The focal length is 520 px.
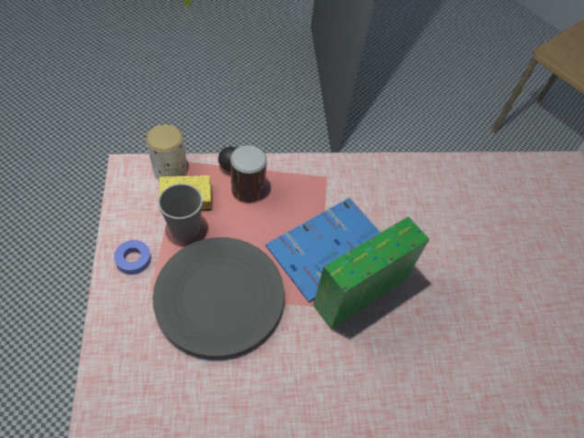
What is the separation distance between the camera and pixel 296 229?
108.6cm

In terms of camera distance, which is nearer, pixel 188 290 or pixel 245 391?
pixel 245 391

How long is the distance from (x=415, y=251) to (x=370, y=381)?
0.821 ft

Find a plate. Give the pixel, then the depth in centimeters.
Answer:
[218,297], 99.4 centimeters

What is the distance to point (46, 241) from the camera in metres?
1.938

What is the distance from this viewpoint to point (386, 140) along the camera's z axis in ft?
7.753

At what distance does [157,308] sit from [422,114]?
187.8cm

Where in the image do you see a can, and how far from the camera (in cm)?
[248,173], 103.7 cm

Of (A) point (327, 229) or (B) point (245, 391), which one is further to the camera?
(A) point (327, 229)

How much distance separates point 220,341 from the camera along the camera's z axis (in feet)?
3.076

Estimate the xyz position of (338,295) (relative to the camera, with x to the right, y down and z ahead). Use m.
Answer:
(0.078, 0.129, 0.873)

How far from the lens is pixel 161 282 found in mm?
988

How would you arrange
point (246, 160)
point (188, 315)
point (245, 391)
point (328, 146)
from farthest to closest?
point (328, 146) → point (246, 160) → point (188, 315) → point (245, 391)

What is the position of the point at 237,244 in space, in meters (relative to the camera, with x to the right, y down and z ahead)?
(-0.109, 0.051, 1.047)

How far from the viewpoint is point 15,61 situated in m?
2.444

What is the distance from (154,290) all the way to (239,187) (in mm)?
270

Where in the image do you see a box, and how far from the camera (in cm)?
[369,271], 87.0 cm

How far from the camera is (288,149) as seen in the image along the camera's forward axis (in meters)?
2.284

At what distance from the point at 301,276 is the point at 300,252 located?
2.14 inches

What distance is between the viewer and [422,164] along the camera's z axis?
1229mm
